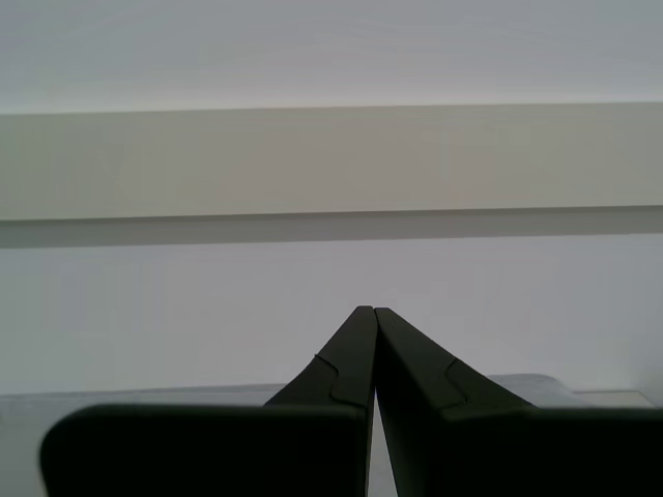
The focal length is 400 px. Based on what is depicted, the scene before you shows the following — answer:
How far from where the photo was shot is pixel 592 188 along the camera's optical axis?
428 mm

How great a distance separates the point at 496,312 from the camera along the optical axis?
0.516m

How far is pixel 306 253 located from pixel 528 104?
0.926ft

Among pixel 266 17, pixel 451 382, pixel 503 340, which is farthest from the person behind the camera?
pixel 503 340

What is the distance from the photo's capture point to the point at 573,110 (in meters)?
0.394

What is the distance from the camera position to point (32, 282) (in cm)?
47.8

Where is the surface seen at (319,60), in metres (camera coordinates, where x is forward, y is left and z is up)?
(0.393, 0.019, 0.187)

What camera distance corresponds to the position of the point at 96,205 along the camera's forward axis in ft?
1.350

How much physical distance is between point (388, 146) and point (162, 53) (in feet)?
0.781

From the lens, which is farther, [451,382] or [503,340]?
[503,340]

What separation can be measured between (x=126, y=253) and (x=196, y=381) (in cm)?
19.2

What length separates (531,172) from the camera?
0.417 meters

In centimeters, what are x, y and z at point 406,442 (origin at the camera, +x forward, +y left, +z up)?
(7.3, -1.2, -3.5)

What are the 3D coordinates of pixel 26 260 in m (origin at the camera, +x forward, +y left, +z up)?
(0.467, 0.367, -0.011)

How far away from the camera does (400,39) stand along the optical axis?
0.390 meters

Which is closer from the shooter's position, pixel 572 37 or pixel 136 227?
pixel 572 37

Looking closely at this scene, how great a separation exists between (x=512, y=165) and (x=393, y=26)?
7.17 inches

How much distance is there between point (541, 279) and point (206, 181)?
0.413 metres

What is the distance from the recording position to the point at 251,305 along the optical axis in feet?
1.645

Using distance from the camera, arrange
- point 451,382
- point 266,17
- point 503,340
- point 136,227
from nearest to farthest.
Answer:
point 451,382 < point 266,17 < point 136,227 < point 503,340

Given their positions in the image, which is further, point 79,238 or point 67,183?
point 79,238

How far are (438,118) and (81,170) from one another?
357mm

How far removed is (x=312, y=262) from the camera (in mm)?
485
